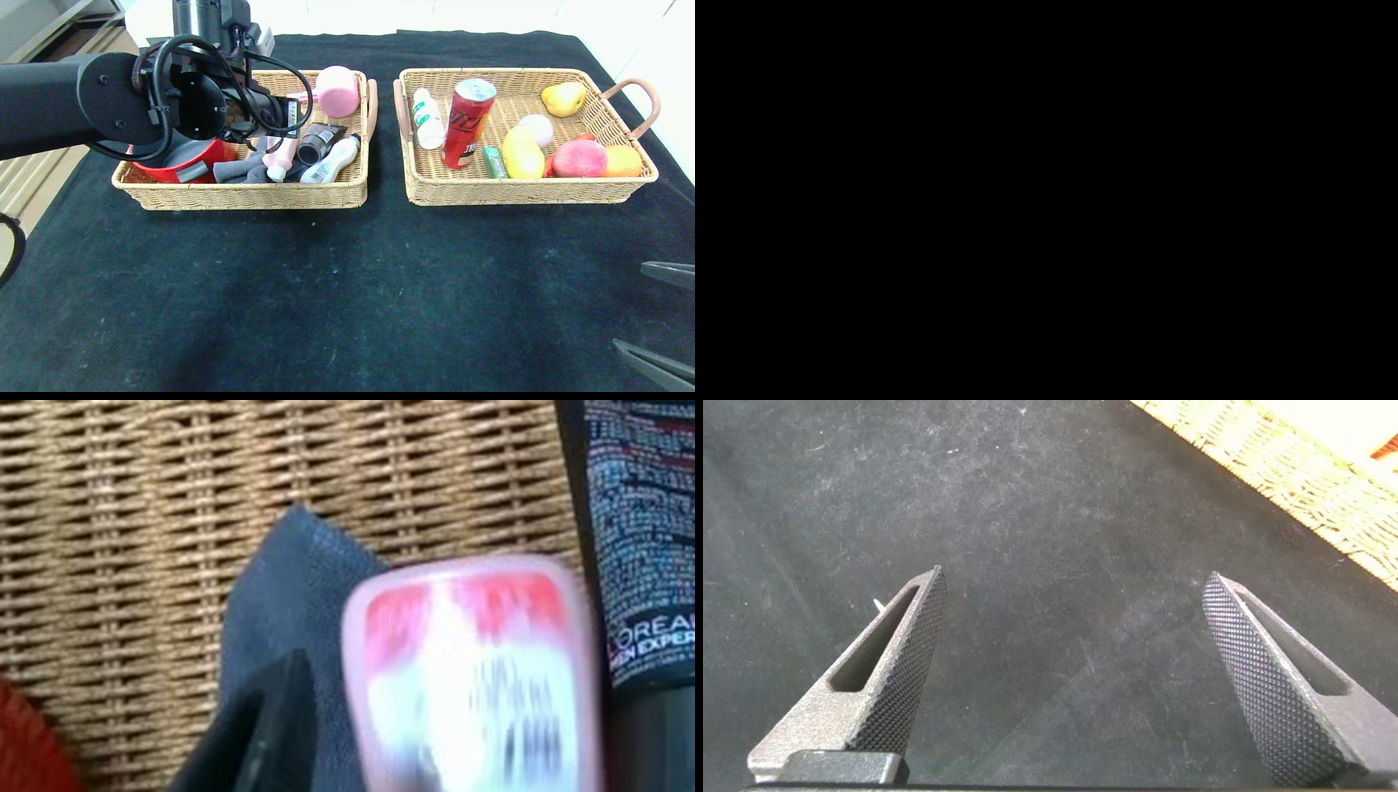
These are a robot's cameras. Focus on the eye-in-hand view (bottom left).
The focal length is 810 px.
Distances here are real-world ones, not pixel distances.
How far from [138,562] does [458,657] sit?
0.124 meters

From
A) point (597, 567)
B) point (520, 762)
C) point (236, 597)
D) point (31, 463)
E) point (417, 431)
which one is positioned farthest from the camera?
point (31, 463)

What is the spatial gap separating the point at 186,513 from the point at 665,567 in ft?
0.448

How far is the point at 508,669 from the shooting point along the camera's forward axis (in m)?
0.144

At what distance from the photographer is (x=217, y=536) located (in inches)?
9.35

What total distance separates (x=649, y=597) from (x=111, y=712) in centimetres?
14.7

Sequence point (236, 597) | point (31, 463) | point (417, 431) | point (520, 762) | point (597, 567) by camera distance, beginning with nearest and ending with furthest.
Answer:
point (520, 762)
point (597, 567)
point (236, 597)
point (417, 431)
point (31, 463)

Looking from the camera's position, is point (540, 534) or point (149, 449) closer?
point (540, 534)

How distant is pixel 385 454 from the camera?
23.3 cm

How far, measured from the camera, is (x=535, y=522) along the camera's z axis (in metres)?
0.221

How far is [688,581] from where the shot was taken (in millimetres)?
162

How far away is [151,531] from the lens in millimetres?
242

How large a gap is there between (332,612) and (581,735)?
74mm

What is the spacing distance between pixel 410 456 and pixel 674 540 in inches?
3.43

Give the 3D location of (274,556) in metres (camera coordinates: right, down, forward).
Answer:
(-0.017, -0.009, 0.204)

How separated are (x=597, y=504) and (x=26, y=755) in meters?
0.148

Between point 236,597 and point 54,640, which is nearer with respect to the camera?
point 236,597

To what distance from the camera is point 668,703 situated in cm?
15.1

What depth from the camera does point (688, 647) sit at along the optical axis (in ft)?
0.507

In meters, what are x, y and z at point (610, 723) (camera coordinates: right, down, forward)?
(0.054, 0.026, 0.159)

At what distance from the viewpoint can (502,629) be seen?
0.146 meters

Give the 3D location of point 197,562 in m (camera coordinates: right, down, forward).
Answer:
(-0.041, -0.009, 0.237)

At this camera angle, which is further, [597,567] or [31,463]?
[31,463]
